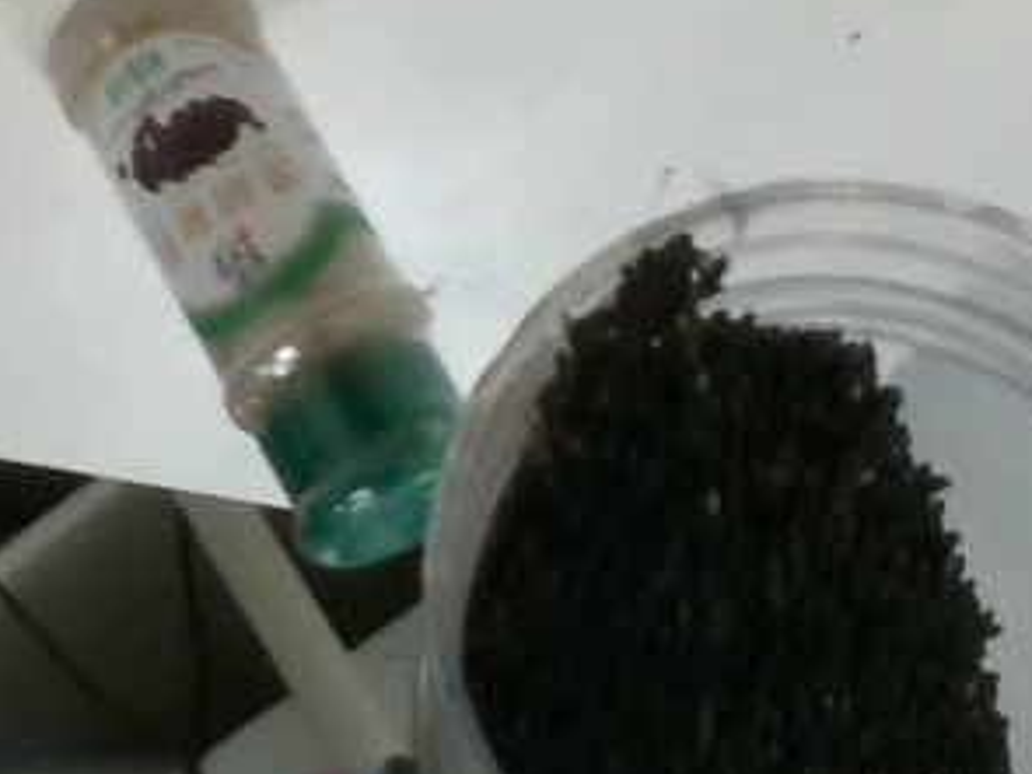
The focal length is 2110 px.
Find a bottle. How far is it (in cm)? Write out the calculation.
Location: (306, 316)
Endpoints: (183, 305), (358, 210)
Size in pixels = √((358 − 183)² + (305 − 210)²) = 199 px
Actual size ≈ 3.3 cm
Depth = focal length × actual size / size in pixels = 2110 × 3.3 / 199 = 35.0 cm
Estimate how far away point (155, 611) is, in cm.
150.9
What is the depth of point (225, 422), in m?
0.535
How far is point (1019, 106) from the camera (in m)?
0.644
